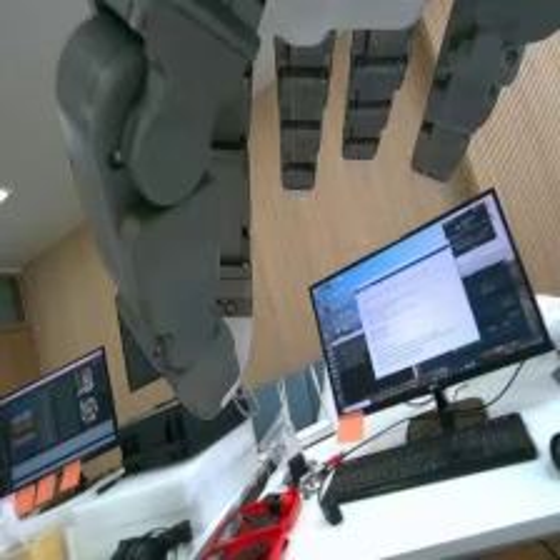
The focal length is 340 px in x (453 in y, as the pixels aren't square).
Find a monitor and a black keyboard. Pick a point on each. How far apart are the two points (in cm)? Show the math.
Monitor: pixel (451, 301), depth ≈ 88.5 cm
Black keyboard: pixel (503, 441), depth ≈ 67.8 cm
Gap in the image plane ≈ 20.1 cm
Depth gap = 88.5 - 67.8 = 20.7 cm
Straight-line distance = √(gap in the image plane² + depth gap²) = √(20.1² + 20.7²) = 28.9 cm
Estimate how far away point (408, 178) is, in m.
2.625
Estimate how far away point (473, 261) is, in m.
0.868
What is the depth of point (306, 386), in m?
2.444
